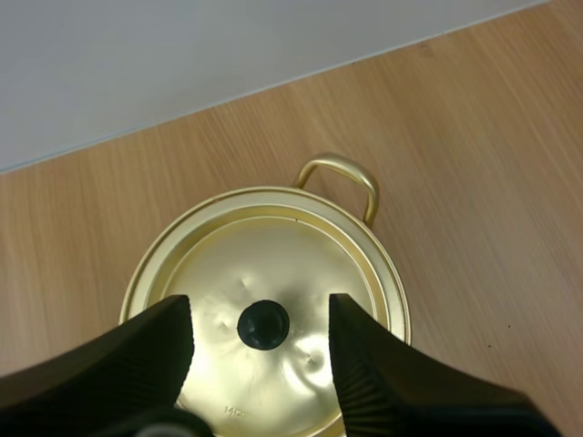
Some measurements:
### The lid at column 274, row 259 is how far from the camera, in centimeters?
21 cm or so.

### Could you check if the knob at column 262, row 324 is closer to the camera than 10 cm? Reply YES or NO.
NO

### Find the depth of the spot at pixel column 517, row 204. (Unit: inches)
Roughly 11 in from the viewpoint.

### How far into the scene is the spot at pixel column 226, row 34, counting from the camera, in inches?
Maybe 10 in.

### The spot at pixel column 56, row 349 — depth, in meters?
About 0.28 m.

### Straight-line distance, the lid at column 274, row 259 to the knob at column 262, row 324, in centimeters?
The distance is about 4 cm.

